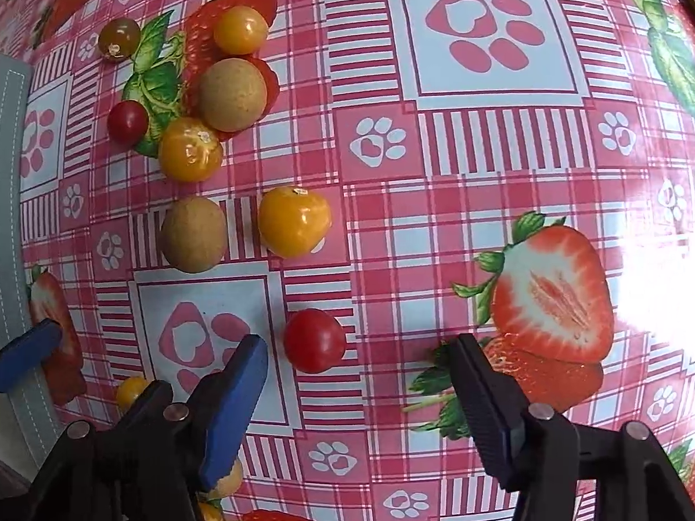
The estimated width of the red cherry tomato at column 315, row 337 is 2 centimeters.
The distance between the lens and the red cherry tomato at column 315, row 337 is 11 centimeters.
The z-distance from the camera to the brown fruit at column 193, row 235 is 11 centimeters.
